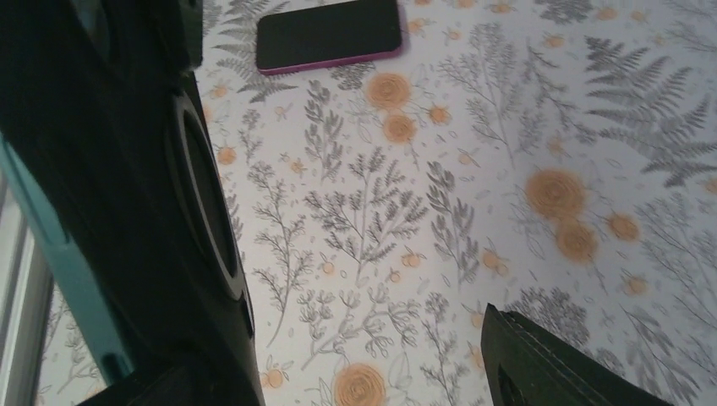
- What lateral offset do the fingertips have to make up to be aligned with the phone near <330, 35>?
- 4.0 cm to the left.
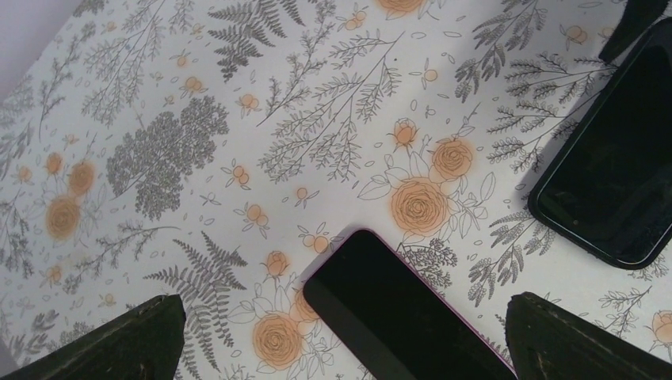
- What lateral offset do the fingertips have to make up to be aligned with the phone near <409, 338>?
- 4.5 cm to the right.
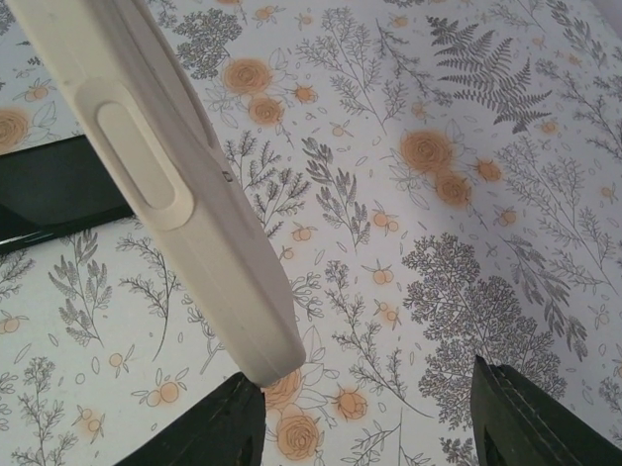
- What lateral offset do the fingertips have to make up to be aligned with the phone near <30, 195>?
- 25.2 cm to the left.
